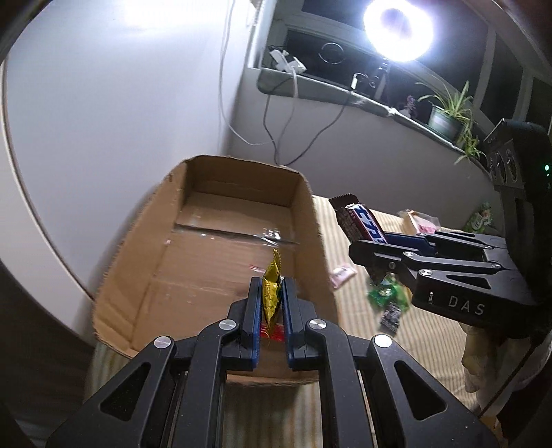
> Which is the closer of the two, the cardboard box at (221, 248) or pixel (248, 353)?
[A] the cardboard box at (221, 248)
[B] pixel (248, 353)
[B] pixel (248, 353)
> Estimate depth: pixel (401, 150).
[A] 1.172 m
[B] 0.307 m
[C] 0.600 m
[C] 0.600 m
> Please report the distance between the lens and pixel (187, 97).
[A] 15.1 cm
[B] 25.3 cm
[B] 25.3 cm
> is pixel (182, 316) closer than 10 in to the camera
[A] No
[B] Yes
[B] Yes
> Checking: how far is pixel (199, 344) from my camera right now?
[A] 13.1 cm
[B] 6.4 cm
[B] 6.4 cm
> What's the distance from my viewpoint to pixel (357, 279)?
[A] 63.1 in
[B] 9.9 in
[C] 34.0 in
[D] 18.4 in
[B] 9.9 in
